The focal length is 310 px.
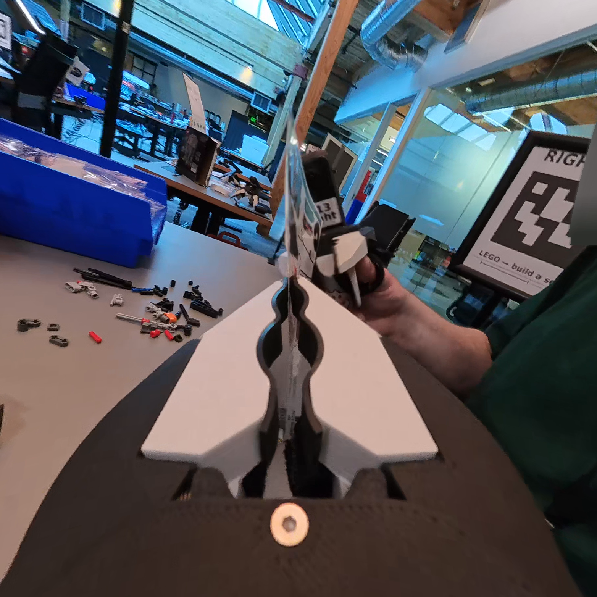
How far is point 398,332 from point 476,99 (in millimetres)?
4693

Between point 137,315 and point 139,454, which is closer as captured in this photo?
point 139,454

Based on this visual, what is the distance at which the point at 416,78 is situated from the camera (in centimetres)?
428.0

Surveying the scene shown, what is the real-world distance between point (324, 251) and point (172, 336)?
18.8 cm

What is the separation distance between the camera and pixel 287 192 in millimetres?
133

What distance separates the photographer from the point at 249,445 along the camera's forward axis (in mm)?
67

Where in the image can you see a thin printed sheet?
(292, 325)

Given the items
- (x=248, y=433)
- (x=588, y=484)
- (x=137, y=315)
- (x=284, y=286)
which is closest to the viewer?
(x=248, y=433)

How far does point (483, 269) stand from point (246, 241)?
10.780 feet

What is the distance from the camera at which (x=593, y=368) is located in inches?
10.10

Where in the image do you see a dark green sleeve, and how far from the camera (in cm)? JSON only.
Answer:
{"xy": [575, 361], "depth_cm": 27.0}

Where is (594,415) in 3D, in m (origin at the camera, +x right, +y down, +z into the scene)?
(0.230, 0.092, 0.242)

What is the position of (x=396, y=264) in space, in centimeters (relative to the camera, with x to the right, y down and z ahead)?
(129.8, -43.0, 418.8)

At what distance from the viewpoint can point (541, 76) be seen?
3346 millimetres

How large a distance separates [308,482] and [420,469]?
0.208m

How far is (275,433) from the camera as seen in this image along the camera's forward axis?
7.6 cm

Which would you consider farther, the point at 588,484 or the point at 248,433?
the point at 588,484

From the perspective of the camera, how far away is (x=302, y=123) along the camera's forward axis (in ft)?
12.505

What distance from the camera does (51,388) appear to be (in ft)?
0.739
